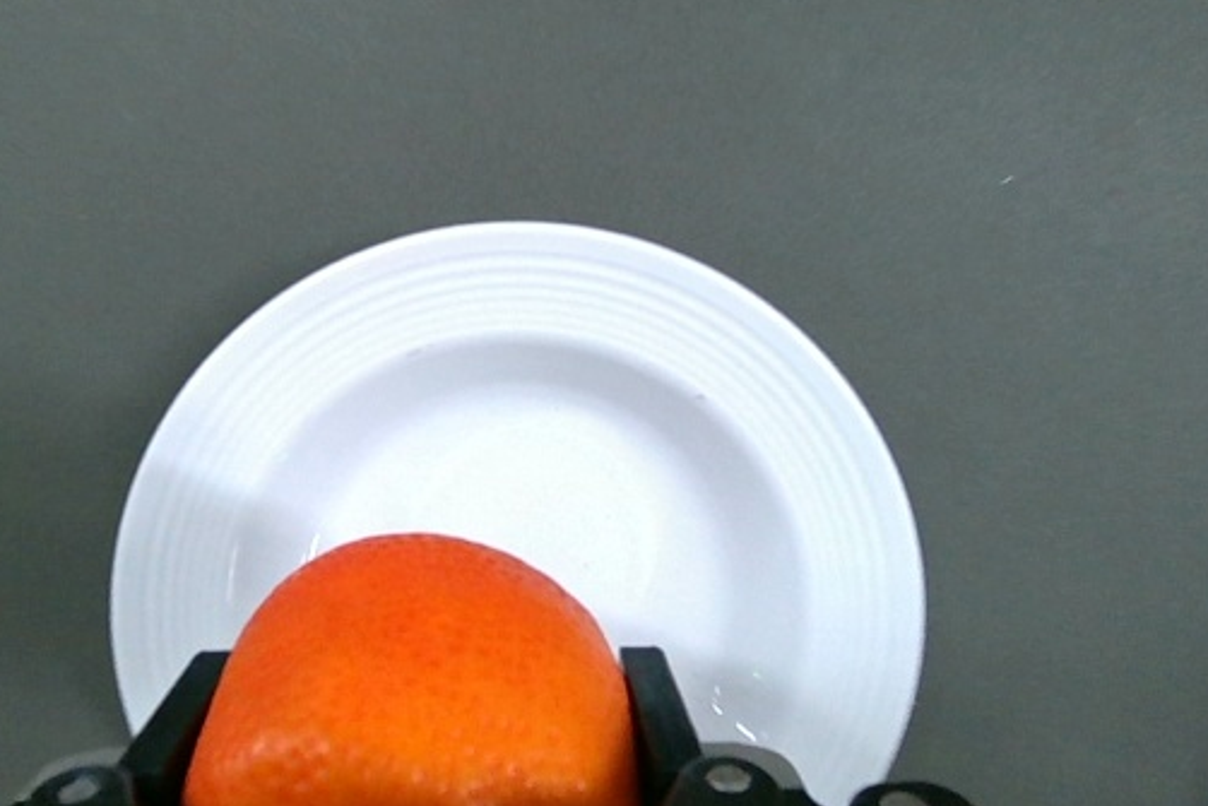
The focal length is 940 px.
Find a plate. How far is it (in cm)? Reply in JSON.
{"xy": [571, 398], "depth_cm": 26.8}
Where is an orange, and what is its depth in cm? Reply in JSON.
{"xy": [412, 771], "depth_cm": 11.0}
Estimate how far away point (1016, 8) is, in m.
0.27
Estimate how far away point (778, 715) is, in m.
0.27
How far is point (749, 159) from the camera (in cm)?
27.1
